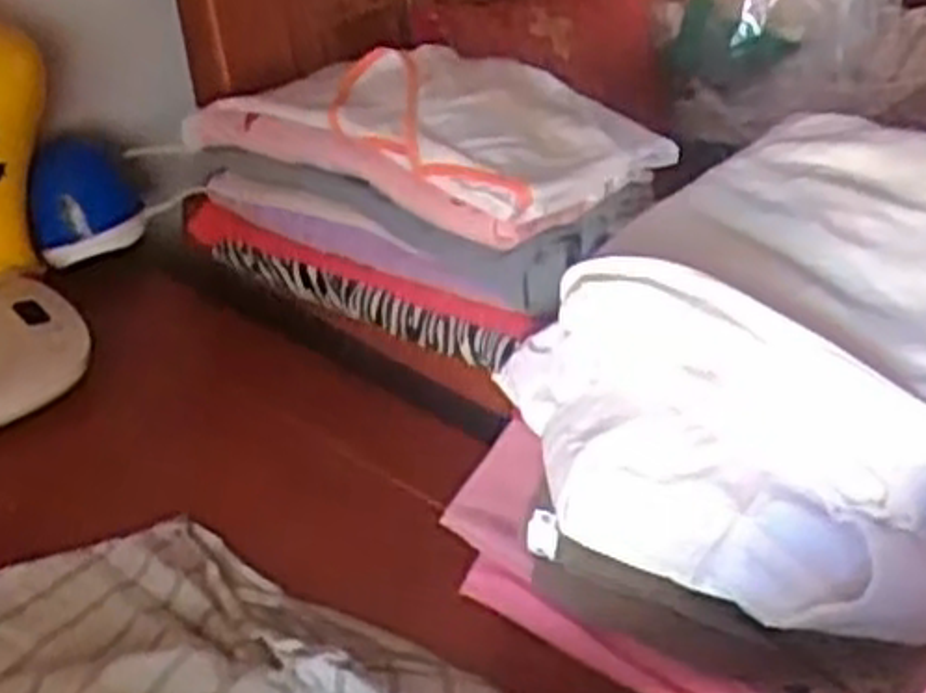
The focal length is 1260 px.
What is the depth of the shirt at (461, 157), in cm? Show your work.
Edge pixels: (182, 135), (678, 154)
Real size ≈ 32.9 cm
Size in the image = √((678 − 182)² + (154 − 135)²) = 496 px
Distance from the camera = focal length × real size ÷ size in the image = 1260 × 32.9 ÷ 496 = 83.6 cm
